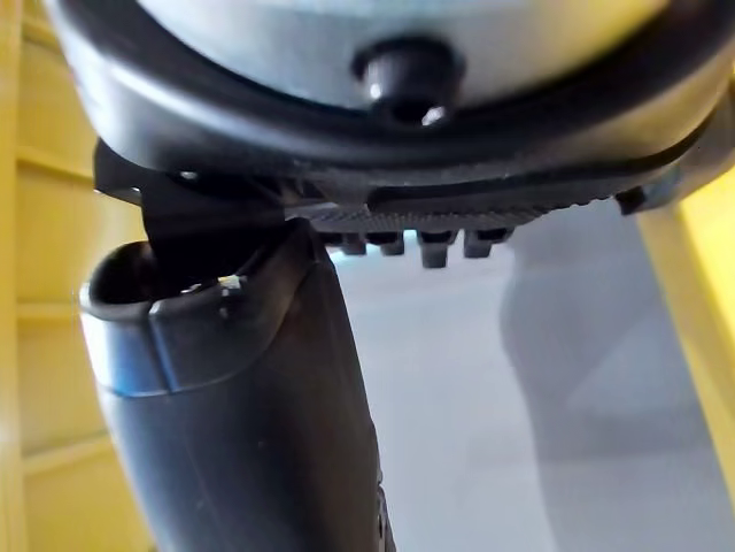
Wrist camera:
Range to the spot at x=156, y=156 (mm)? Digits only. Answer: 61
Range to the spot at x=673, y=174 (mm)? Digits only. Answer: 110
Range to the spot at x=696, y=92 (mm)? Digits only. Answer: 55
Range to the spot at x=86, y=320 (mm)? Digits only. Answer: 61
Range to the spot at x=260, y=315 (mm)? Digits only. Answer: 63
